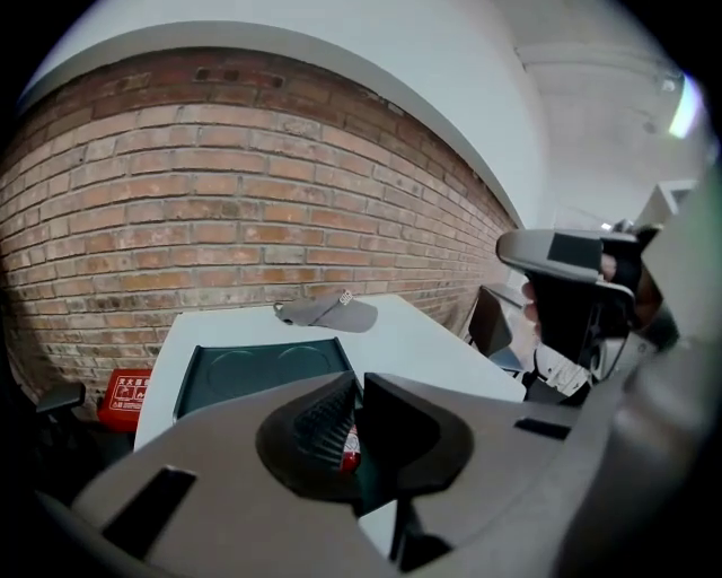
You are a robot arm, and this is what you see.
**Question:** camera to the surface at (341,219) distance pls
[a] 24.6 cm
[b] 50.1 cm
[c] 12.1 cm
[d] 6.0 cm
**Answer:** b

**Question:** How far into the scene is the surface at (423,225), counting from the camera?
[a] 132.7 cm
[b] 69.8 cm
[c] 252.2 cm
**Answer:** b

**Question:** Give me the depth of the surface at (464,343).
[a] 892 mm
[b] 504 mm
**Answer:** b

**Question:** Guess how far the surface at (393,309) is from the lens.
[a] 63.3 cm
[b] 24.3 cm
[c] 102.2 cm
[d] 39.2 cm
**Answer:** a

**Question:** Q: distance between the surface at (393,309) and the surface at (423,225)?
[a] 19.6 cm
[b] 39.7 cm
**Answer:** b

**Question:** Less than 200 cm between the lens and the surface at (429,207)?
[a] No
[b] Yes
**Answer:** b

